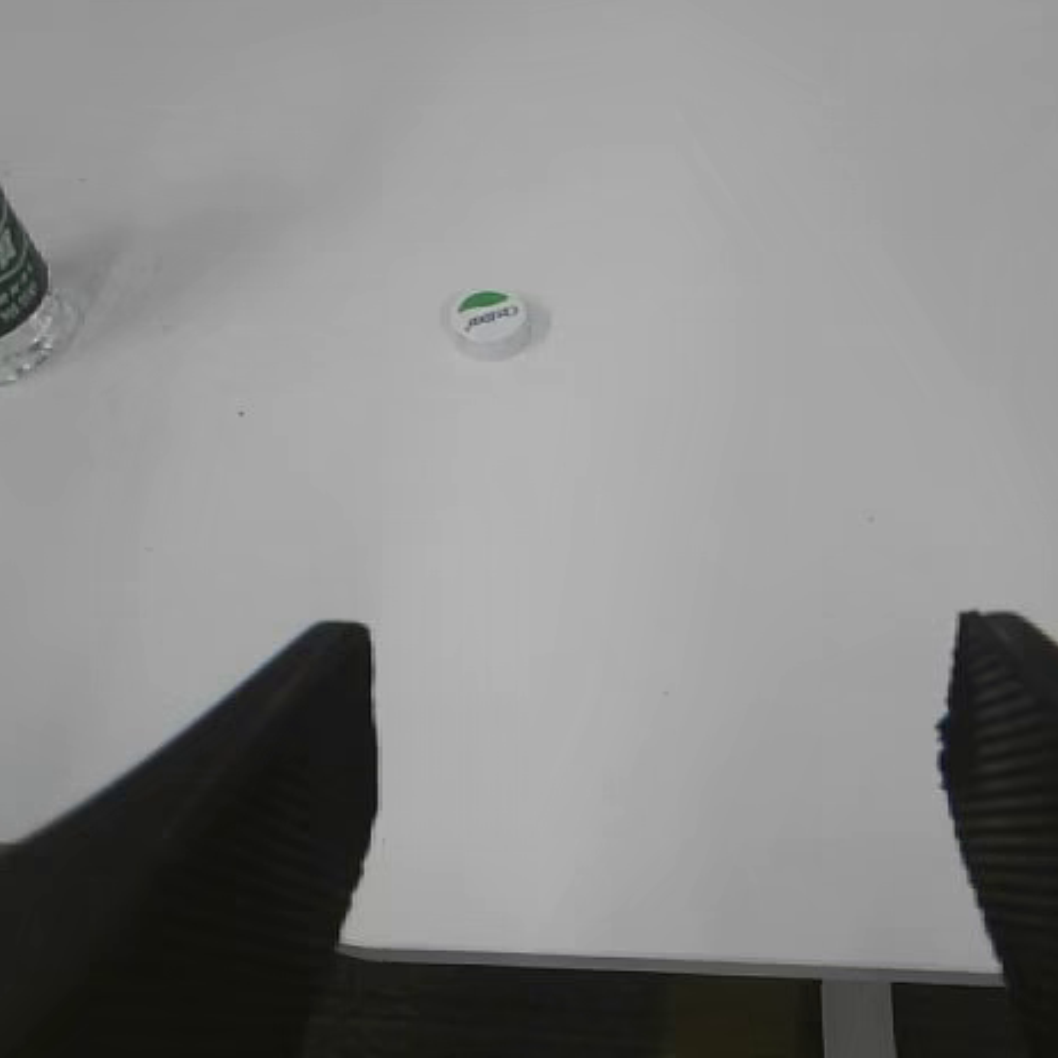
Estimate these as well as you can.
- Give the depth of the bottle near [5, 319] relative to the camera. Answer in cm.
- 41.9cm.
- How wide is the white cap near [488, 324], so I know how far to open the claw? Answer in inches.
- 1.3in.
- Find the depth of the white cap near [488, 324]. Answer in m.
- 0.449m.
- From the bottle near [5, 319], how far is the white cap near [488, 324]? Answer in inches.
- 6.9in.
